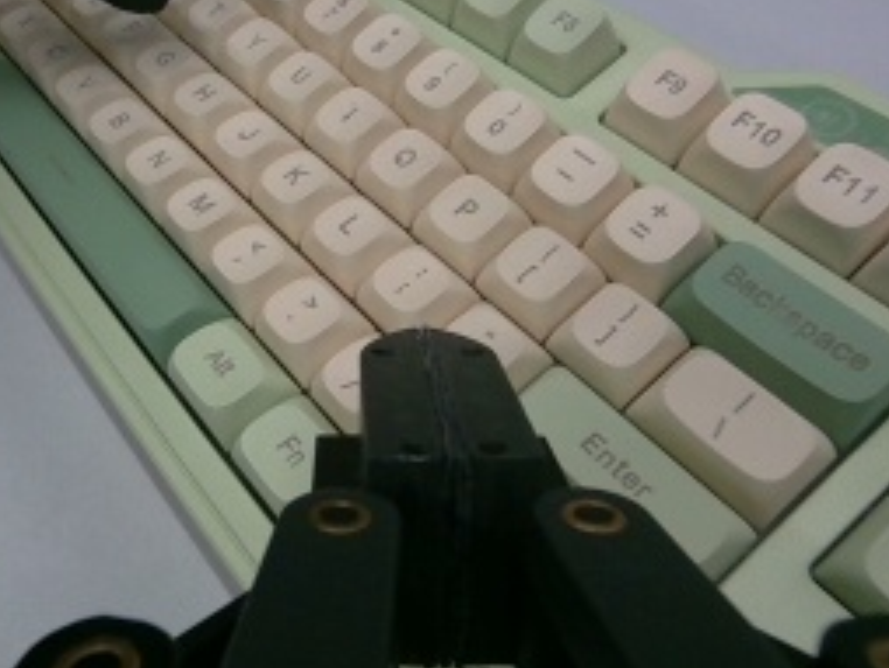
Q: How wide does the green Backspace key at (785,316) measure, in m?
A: 0.018m
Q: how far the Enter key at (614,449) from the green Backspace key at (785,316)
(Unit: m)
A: 0.037m
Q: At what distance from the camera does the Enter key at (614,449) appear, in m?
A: 0.122m
